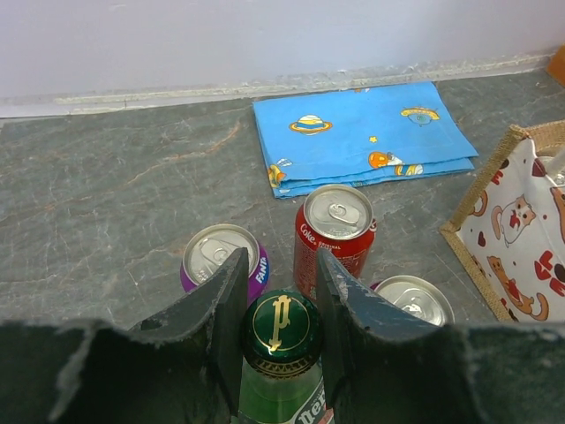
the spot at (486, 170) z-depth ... 308 mm
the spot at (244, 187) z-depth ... 430 mm
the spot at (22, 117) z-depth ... 508 mm
